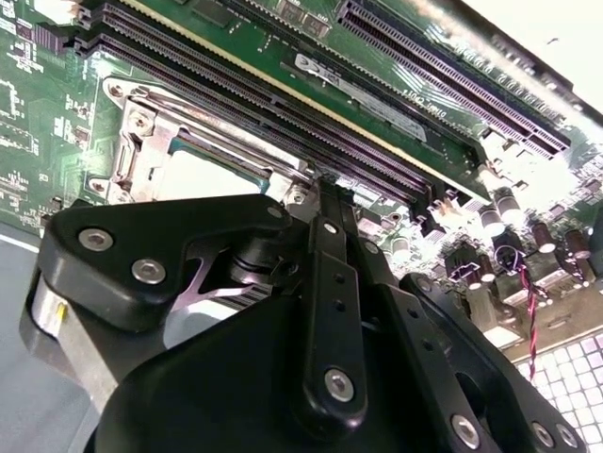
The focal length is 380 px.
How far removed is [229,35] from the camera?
0.098 m

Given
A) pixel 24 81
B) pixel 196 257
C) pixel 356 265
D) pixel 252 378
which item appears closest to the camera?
pixel 252 378

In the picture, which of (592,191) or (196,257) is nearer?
(196,257)

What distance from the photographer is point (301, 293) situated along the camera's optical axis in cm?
8.9

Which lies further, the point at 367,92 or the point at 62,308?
the point at 367,92

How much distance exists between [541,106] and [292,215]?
9.2 cm

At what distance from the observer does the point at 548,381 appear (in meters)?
0.163

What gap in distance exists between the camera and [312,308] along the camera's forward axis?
0.077 m

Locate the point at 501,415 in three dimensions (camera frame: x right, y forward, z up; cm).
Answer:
(4.4, 8.1, -4.2)

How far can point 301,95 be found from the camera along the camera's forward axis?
9.9 centimetres

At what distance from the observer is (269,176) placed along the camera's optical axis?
0.155m

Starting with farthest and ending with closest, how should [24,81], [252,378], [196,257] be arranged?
1. [24,81]
2. [196,257]
3. [252,378]

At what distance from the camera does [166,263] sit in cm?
7.6

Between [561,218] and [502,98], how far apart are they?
74 mm

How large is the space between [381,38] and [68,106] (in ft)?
0.402

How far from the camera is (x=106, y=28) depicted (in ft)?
0.392

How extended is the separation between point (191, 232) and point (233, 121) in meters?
0.067

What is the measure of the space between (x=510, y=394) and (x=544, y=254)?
0.358 ft

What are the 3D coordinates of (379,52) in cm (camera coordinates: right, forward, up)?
(2.5, 11.9, 5.5)

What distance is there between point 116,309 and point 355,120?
7.6 centimetres

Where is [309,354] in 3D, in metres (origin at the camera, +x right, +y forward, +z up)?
(0.002, 0.065, -0.023)

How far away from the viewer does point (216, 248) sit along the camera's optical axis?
0.096 m

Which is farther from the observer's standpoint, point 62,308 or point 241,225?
point 241,225
